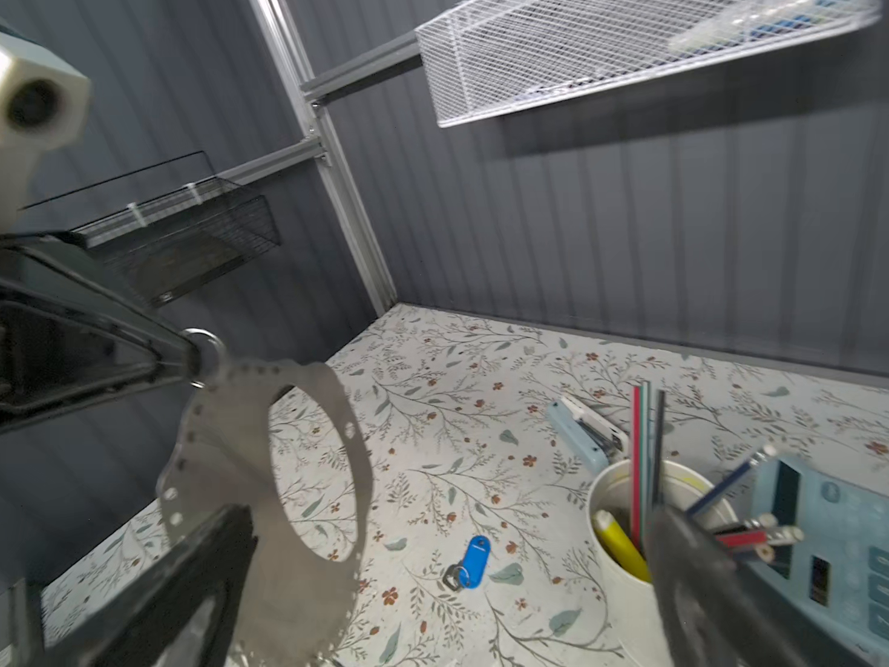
Input: Which side of the white cup is the blue plastic-tagged key at x=473, y=565 not on, right or left?
Output: right
Input: Which wording, closer to or farther from, turns 'the white cup is ___ the lens than the blue plastic-tagged key at x=473, y=565' into an incorrect statement?
Output: farther from
Input: Was the camera aimed too far right to have the white cup centred?
Output: no
